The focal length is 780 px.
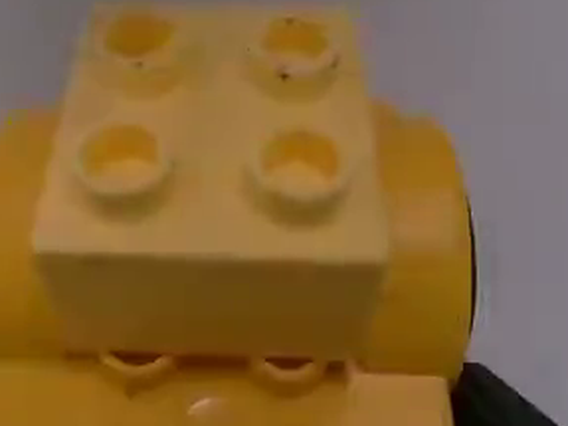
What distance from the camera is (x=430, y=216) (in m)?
0.087

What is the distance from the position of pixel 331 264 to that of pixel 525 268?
0.061 meters

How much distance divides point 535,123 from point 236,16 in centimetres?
7.0

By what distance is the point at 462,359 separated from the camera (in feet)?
0.288

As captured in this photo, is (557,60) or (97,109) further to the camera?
(557,60)

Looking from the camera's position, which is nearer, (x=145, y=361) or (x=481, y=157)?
(x=145, y=361)

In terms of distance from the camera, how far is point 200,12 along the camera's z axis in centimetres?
8.6

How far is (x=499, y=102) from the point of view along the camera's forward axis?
13.8cm

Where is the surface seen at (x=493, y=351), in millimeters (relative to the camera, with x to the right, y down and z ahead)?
(29, 19, 114)

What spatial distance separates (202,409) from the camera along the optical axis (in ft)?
0.261

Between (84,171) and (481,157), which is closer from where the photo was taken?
(84,171)

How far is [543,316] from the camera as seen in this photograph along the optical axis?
0.118m

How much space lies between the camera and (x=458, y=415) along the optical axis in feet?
0.290

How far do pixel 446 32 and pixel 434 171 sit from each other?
0.211ft

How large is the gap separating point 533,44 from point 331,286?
9.4 centimetres

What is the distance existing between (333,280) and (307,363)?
13mm

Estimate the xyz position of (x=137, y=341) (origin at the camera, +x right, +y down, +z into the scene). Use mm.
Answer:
(-15, 13, 77)

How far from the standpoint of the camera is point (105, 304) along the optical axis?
73mm

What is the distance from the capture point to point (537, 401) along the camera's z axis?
0.111 meters

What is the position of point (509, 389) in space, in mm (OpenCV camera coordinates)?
(24, 19, 89)
